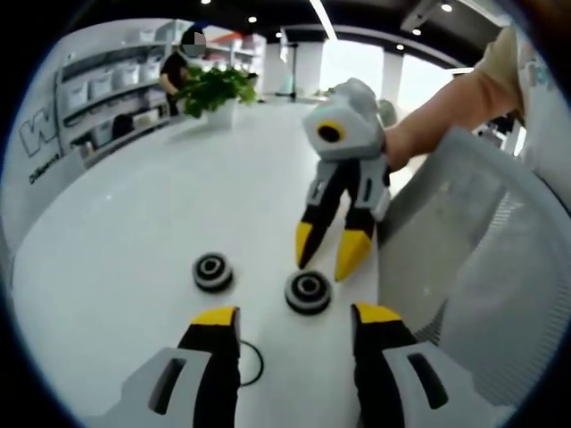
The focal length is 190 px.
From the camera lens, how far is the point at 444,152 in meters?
0.17

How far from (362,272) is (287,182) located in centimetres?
21.3

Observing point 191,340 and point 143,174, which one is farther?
point 143,174

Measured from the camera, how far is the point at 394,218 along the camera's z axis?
257 mm

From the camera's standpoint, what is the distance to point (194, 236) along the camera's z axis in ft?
0.75

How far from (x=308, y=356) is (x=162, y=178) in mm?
439

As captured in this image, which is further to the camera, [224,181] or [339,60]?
[339,60]

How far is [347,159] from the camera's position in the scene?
0.641 ft

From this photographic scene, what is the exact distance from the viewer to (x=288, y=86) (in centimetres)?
169.4

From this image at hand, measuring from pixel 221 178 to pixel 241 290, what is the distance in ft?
0.81

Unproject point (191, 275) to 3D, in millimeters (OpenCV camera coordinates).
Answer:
(-111, 62, 182)

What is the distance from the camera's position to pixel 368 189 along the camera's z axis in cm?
17.1

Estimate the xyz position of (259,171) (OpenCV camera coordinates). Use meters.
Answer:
(-0.067, -0.097, 0.374)

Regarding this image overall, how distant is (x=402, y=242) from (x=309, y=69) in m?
5.39

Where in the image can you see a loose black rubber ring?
(251, 362)

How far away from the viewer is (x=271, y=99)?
1.71 m

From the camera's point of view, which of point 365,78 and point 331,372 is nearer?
point 331,372

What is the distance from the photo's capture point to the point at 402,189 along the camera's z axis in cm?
24.5
